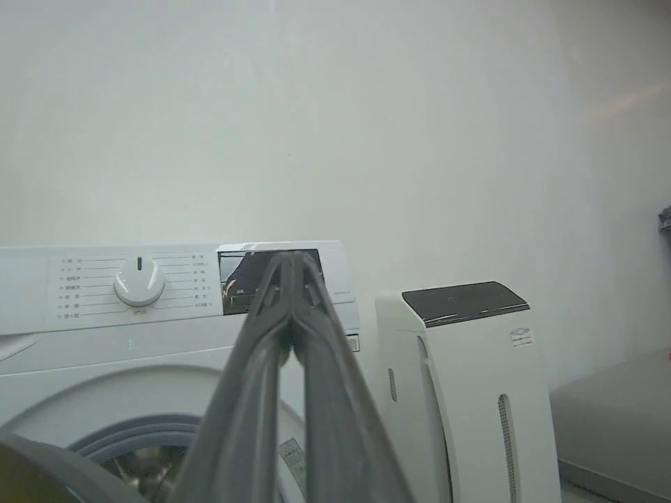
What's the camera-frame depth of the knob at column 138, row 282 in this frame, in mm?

The knob at column 138, row 282 sits about 406mm away.

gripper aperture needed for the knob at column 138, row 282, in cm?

About 5.9cm across.

